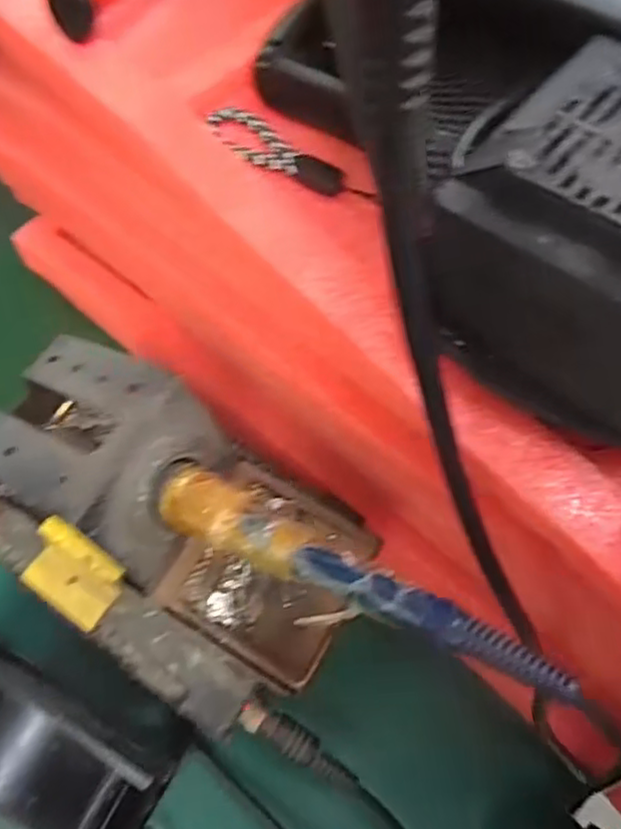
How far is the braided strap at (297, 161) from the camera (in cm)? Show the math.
Edges: (227, 107), (376, 203)
Physical size ≈ 6.3 cm
Apparent size = √((376 - 227)² + (203 - 107)²) = 177 px
Focal length ≈ 670 px
Distance from the camera = focal length × physical size / apparent size = 670 × 6.3 / 177 = 23.8 cm
